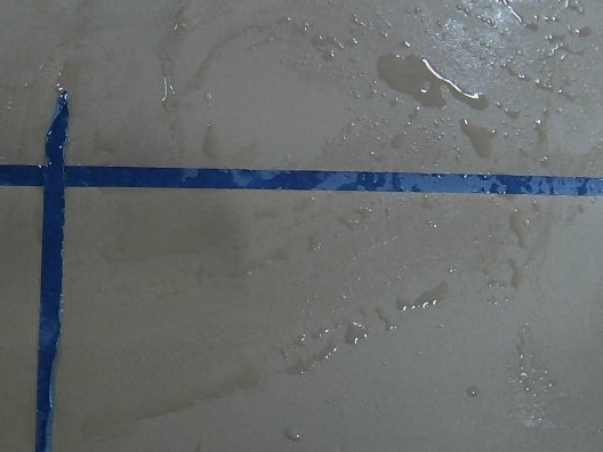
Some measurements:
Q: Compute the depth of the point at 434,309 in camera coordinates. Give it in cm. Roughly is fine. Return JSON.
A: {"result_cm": 27}
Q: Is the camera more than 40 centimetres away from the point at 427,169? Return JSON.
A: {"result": false}
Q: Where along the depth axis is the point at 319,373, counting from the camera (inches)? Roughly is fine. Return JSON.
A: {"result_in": 10}
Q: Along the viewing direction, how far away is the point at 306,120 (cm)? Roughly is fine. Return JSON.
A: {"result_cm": 27}
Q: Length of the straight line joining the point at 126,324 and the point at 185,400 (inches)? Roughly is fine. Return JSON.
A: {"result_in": 2}
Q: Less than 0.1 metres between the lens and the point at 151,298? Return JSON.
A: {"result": false}
